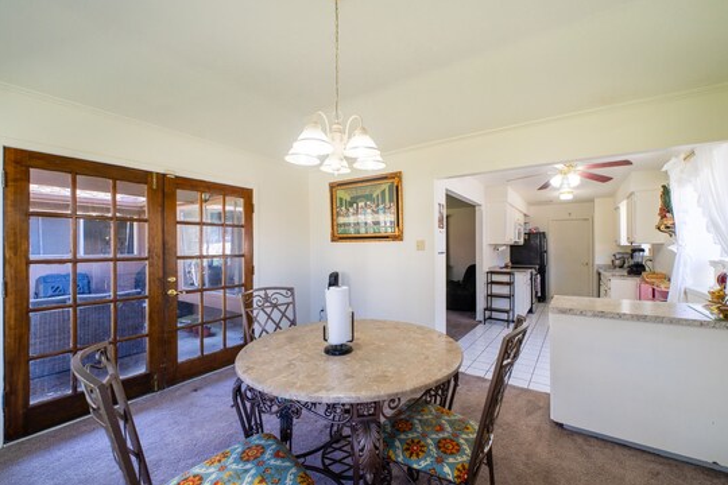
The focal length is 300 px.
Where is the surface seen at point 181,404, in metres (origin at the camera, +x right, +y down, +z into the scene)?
(-1.46, 1.32, 2.54)

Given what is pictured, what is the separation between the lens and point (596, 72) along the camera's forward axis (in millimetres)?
1782

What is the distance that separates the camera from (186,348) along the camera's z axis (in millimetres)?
3009

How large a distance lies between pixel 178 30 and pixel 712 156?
12.3 ft

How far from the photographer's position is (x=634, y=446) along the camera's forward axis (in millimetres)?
1787

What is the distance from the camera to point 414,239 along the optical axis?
3.22 m

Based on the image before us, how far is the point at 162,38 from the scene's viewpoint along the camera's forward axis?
1.78 meters

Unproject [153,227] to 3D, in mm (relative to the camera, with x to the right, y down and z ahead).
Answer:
(-1817, -138, 2745)

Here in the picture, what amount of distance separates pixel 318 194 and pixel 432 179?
1607 millimetres

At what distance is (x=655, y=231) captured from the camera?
3.49 meters

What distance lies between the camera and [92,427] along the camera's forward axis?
2279 millimetres

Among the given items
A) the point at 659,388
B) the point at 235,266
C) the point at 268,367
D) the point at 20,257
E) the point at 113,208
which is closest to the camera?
the point at 268,367

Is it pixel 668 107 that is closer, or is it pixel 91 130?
pixel 668 107

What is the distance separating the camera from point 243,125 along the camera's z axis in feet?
9.35

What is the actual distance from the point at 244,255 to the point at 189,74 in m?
1.79

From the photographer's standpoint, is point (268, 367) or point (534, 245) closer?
point (268, 367)

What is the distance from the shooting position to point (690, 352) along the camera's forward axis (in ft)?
5.35

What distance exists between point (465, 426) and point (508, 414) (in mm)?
1153

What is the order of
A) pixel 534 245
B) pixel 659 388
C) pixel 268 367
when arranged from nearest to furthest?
pixel 268 367 < pixel 659 388 < pixel 534 245

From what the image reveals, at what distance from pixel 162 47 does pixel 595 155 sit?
304cm

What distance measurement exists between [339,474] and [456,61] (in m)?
2.47

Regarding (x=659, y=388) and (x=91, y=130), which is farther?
(x=91, y=130)

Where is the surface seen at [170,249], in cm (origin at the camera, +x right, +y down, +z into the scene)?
(-172, 6, 283)
